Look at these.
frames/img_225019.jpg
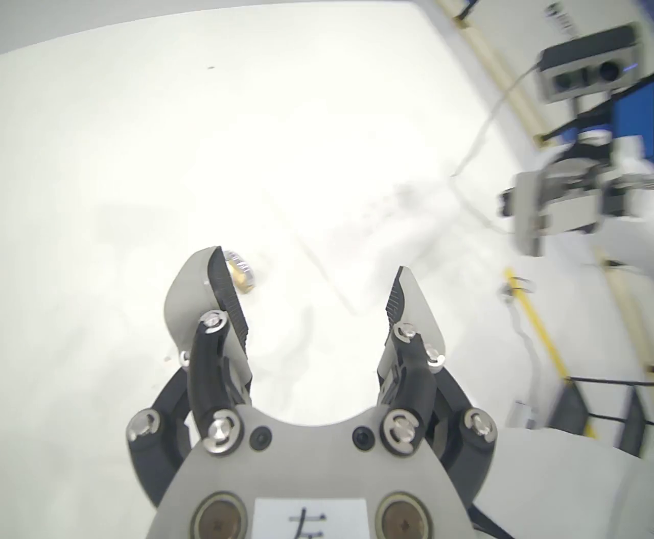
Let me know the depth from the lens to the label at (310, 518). 4.6 cm
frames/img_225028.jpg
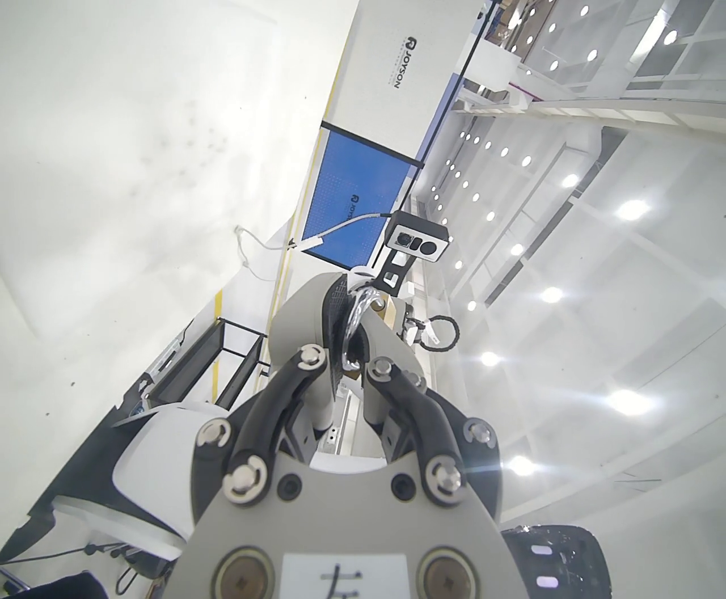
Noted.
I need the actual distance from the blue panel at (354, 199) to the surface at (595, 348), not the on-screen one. 373.0 cm
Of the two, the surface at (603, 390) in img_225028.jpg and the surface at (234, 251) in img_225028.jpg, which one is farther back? the surface at (603, 390) in img_225028.jpg
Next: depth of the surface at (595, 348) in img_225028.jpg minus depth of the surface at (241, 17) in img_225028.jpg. 329.3 cm
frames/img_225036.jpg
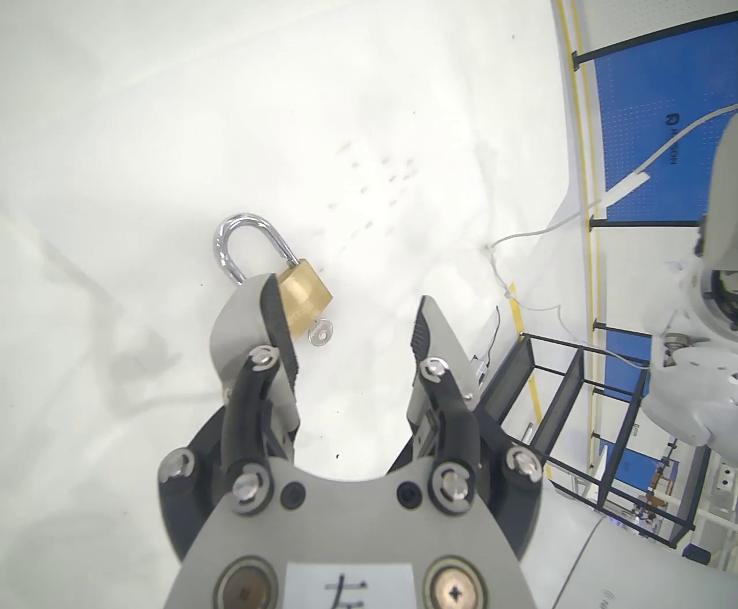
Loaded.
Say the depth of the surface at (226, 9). 12.6 cm
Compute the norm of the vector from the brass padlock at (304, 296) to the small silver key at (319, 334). 3.3 cm
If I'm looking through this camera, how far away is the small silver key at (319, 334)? 18.9 cm
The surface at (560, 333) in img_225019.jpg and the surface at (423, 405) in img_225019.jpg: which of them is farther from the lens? the surface at (560, 333) in img_225019.jpg
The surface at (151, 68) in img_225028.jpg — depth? 15.5 cm
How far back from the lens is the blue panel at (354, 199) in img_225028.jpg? 312.7 cm
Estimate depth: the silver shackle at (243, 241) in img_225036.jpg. 15.4 cm
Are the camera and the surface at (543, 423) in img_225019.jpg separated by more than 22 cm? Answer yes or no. yes
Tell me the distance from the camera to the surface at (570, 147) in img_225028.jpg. 451.0 cm
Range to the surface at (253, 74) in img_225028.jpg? 26.0 cm
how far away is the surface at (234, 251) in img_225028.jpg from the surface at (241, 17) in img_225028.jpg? 28.3 cm
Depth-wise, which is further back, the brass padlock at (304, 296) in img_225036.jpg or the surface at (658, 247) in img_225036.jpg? the surface at (658, 247) in img_225036.jpg
